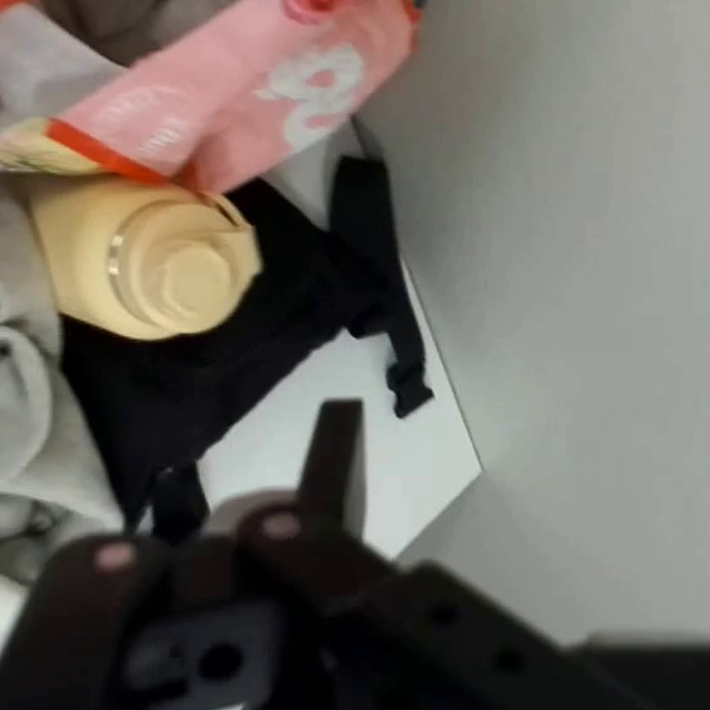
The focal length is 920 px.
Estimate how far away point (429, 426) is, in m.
0.95
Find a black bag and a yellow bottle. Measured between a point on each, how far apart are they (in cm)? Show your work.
Black bag: pixel (194, 377), depth ≈ 64.5 cm
Yellow bottle: pixel (144, 263), depth ≈ 46.8 cm
Offset in the image plane ≈ 7.0 cm
Depth offset = 64.5 − 46.8 = 17.7 cm
Total distance = √(offset in the image plane² + depth offset²) = √(7.0² + 17.7²) = 19.0 cm
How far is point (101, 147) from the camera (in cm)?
47.9
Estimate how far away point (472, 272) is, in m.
0.82
